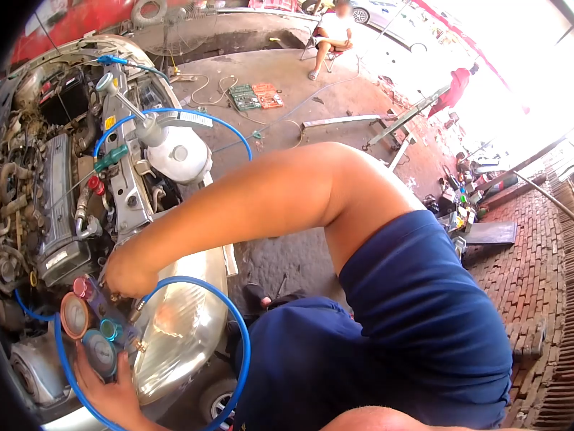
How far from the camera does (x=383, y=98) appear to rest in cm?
283.9

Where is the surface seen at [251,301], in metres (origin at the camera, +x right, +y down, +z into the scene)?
(-0.249, 0.577, 1.406)

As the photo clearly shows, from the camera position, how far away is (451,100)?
1624 millimetres

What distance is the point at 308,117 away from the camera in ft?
7.093

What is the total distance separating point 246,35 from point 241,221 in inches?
163.18

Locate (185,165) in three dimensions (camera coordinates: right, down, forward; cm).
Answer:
(-29.1, -14.0, 56.7)

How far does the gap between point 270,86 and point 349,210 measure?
8.415ft

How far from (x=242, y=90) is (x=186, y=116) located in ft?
6.657

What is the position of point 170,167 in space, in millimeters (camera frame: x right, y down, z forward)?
(-318, -127, 527)

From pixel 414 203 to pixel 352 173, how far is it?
6.9 cm

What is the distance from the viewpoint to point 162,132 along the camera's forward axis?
0.440m

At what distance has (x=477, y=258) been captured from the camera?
80.51 inches

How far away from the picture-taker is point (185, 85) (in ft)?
6.556

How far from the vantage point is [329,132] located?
220.0 centimetres

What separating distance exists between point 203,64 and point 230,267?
260.5cm

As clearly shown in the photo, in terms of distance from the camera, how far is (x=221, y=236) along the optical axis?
0.712ft

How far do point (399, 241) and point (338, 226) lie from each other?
2.41 inches

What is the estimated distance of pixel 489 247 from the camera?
1.947 meters
